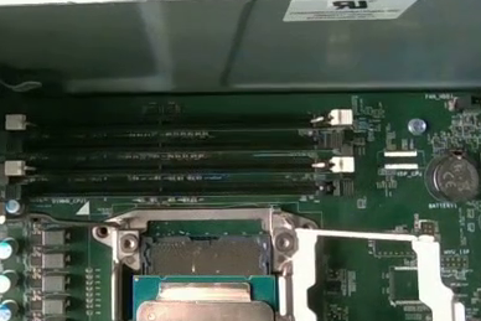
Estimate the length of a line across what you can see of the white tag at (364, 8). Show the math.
True span: about 3.0 cm
Endpoints: (286, 10), (410, 7)
Span in the image = sqrt((410 - 286)^2 + (10 - 7)^2) = 124 px
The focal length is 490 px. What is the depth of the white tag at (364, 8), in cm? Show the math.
Distance = focal length * true span / span in the image = 490 * 3.0 / 124 = 11.9 cm
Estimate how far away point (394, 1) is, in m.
0.117
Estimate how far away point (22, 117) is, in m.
0.215
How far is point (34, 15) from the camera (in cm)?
13.1
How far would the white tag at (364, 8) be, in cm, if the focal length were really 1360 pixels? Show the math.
Distance = focal length * true span / span in the image = 1360 * 3.0 / 124 = 32.9 cm
